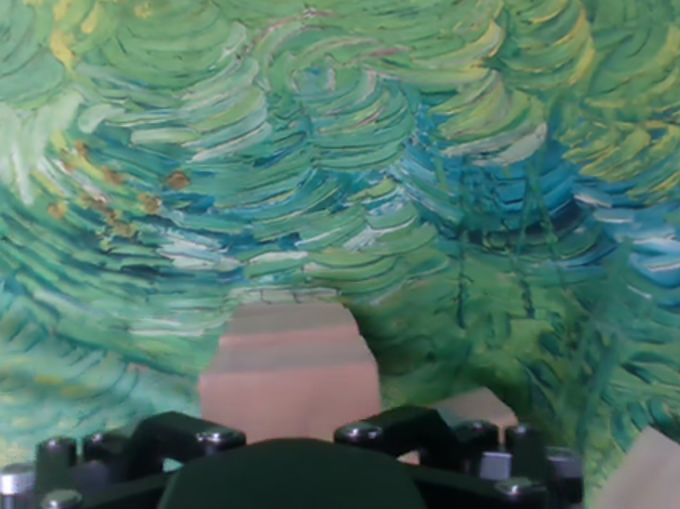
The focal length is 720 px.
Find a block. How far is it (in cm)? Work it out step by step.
Position in the image: (288, 383)
Opposite edges: (203, 374), (376, 370)
Size in the image = √((376 − 203)² + (374 − 370)²) = 173 px
Real size ≈ 5.8 cm
Distance = focal length × real size ÷ size in the image = 720 × 5.8 ÷ 173 = 24.1 cm
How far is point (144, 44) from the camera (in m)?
0.412
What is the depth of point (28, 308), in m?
0.411
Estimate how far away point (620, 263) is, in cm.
41.2
